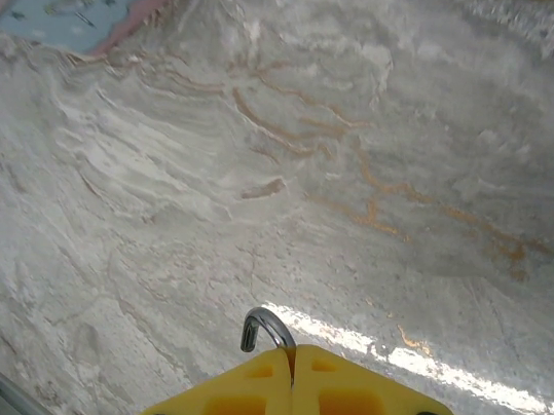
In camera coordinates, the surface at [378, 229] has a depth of 15.3 centimetres.
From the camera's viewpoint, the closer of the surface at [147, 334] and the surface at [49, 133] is the surface at [147, 334].
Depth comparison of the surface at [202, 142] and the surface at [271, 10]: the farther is the surface at [202, 142].
